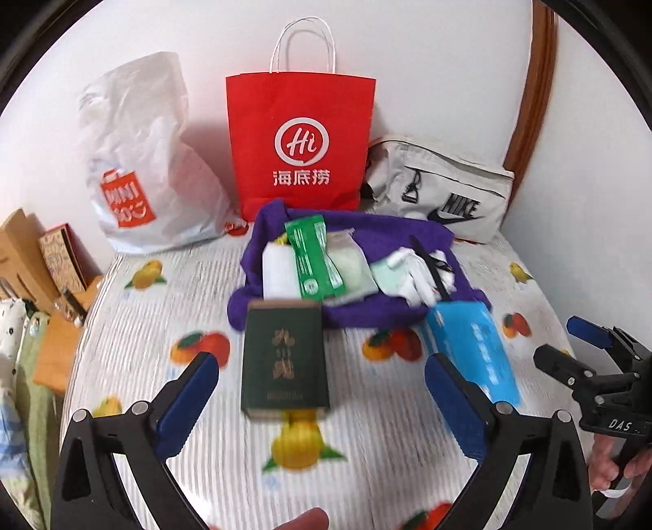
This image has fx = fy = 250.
the spot at (196, 405) observed depth (inches): 3.2
the spot at (199, 252) depth from viewpoint (inches): 15.3
the spot at (122, 224) camera depth (inches): 11.8
front-most of the spot at (366, 282), the spot at (223, 131): spot at (366, 282)
the spot at (187, 221) range from camera (inches): 13.6
dist the spot at (196, 405) to the spot at (187, 221) (inches): 13.5
lens-to-spot at (217, 194) distance (inches): 15.1
est. distance the spot at (217, 194) to the spot at (223, 131) (inches): 5.7
